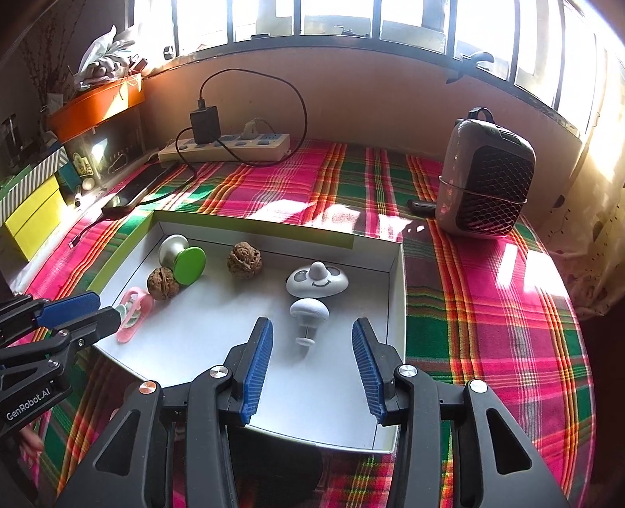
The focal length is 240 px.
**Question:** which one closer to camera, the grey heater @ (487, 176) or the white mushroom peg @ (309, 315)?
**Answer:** white mushroom peg

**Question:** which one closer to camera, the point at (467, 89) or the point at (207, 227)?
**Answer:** point at (207, 227)

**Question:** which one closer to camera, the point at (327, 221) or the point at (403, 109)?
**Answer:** point at (327, 221)

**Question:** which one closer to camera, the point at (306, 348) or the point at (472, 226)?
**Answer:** point at (306, 348)

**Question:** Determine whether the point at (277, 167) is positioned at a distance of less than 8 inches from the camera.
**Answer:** no

